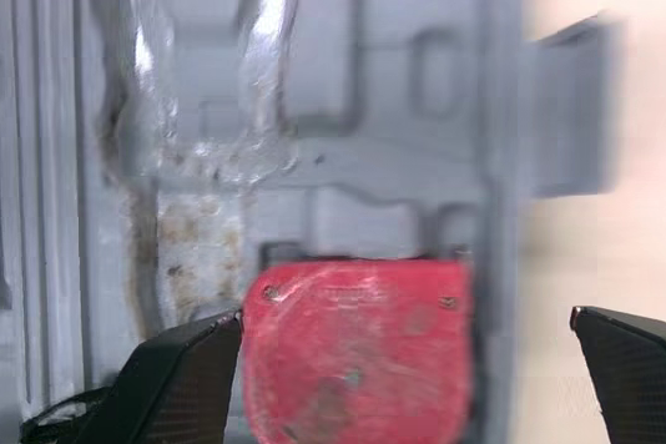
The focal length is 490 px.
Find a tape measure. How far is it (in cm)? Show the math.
Pixel: (358, 390)
Endpoints: (242, 376), (470, 373)
Size in the image = √((470 - 242)² + (376 - 373)²) = 228 px
Real size ≈ 6.0 cm
Depth = focal length · real size / size in the image = 490 · 6.0 / 228 = 12.9 cm
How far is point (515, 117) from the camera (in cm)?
12.6
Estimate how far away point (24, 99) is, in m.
0.137
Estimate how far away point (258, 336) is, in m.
0.129
